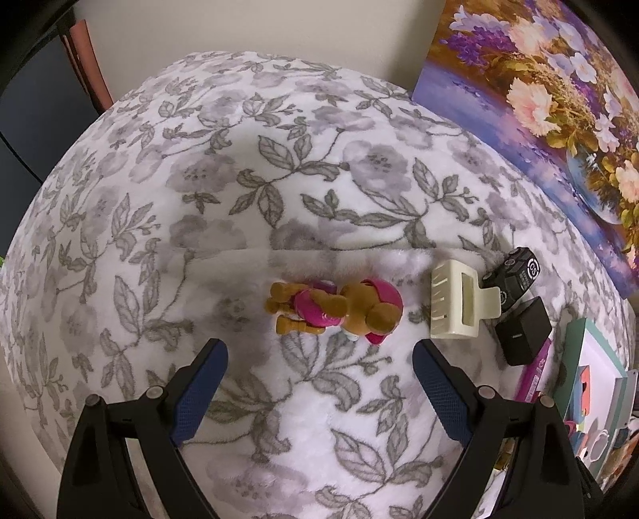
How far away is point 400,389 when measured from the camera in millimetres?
150

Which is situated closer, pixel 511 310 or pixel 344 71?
pixel 511 310

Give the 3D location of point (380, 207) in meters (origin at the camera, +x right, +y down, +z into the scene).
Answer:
(0.052, -0.056, 0.196)

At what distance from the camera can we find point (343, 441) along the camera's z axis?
137 millimetres

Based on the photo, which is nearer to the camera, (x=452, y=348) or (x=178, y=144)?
(x=452, y=348)

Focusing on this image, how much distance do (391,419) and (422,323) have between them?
74mm

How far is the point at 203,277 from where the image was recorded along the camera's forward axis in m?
0.166

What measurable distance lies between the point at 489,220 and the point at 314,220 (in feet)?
0.580

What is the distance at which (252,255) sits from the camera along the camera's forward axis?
16.9 cm

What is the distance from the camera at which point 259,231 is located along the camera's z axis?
182 millimetres

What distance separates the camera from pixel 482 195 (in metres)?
0.212

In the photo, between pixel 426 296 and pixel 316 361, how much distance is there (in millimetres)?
95

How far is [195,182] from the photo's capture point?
19.5 cm

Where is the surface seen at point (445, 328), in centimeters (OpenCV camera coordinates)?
(8.3, 3.6, 14.1)

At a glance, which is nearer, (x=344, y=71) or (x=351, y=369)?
(x=351, y=369)

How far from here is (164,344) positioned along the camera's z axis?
0.148 metres

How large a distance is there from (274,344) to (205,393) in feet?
0.240

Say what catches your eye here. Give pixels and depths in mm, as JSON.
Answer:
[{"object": "toy dog", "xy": [340, 310], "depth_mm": 115}]
